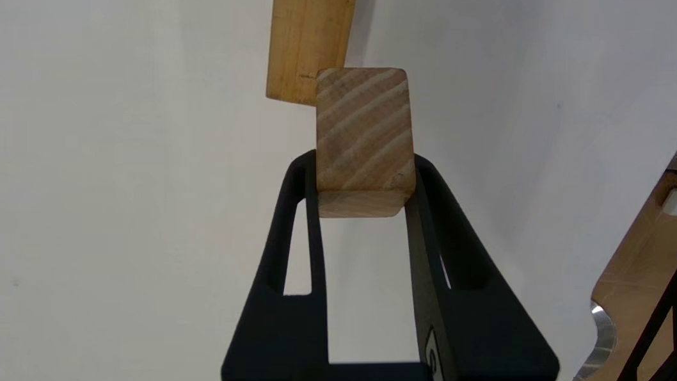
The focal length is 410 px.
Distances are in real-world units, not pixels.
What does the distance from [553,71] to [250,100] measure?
14.9cm

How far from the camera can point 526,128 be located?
208mm

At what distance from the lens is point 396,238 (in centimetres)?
25.7

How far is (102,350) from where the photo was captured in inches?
14.37

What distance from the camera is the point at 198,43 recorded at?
0.20m

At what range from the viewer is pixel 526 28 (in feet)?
0.60

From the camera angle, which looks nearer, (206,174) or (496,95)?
(496,95)

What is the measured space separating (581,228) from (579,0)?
0.416 feet

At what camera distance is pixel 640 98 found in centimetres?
19.4

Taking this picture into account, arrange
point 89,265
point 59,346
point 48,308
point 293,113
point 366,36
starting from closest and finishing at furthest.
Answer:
point 366,36
point 293,113
point 89,265
point 48,308
point 59,346

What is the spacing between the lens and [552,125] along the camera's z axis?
20.6cm

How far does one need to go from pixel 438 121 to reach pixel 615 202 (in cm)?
11.0

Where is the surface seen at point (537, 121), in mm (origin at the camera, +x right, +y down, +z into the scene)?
(99, -35, 206)

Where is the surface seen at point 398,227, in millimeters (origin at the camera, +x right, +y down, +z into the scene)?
(37, 22, 252)

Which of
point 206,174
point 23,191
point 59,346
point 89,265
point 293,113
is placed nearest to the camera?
point 293,113

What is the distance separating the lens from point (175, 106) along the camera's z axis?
222 mm

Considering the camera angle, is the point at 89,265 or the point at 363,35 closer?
the point at 363,35

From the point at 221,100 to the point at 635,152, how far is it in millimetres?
215

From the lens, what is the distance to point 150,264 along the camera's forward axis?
11.59 inches

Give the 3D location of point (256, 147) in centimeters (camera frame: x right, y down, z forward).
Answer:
(-4.6, -2.4, 23.1)

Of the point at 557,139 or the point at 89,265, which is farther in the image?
the point at 89,265

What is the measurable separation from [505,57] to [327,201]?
0.13m

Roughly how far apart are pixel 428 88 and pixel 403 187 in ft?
0.37
